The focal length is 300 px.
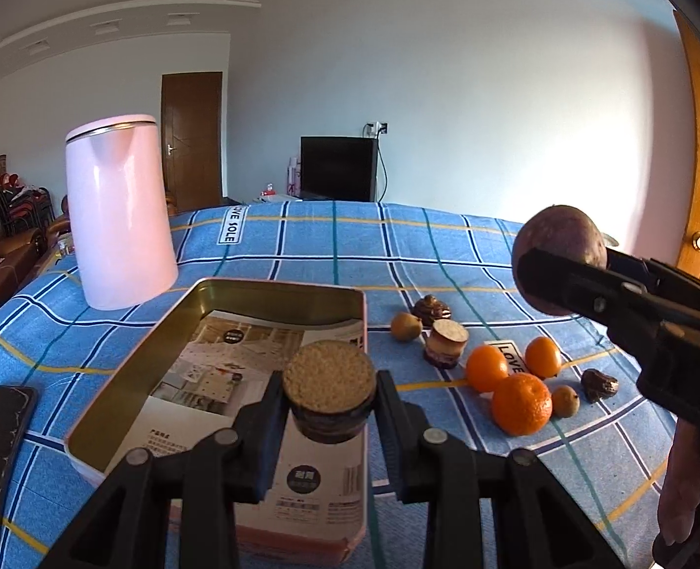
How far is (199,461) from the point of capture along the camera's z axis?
0.06 meters

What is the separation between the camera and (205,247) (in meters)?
0.41

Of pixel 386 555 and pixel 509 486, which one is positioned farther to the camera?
pixel 386 555

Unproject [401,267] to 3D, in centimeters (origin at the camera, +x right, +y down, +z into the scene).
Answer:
(7.1, -2.3, 41.4)

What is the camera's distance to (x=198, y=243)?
0.41 metres

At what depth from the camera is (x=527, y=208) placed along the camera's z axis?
3.821ft

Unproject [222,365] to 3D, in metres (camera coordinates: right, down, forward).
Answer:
(-0.100, 0.063, 0.216)

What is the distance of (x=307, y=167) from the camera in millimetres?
2073

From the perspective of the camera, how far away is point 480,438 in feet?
0.56

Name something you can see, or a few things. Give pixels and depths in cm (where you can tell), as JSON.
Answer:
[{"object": "tin box", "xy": [356, 311]}, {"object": "pink kettle", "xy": [120, 212], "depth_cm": 24.4}, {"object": "bench", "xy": [438, 247], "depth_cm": 45.8}]

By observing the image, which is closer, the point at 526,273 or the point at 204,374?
the point at 526,273

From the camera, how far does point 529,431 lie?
0.520 feet

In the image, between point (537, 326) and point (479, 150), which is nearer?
point (537, 326)

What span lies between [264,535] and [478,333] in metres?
0.27

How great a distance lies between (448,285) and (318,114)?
7.228ft

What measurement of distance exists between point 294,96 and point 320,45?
0.57m

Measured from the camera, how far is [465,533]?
4.2cm

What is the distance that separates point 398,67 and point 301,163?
3.331 feet
